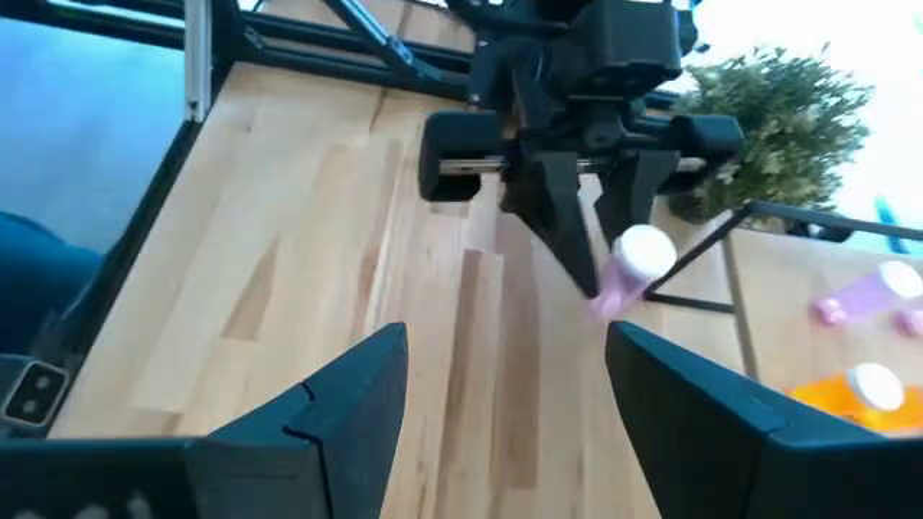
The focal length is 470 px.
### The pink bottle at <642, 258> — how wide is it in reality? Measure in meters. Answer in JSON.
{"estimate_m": 0.024}

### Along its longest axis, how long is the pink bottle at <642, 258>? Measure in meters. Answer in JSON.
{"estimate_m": 0.055}

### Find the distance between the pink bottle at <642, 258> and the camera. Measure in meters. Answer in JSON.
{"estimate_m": 0.242}

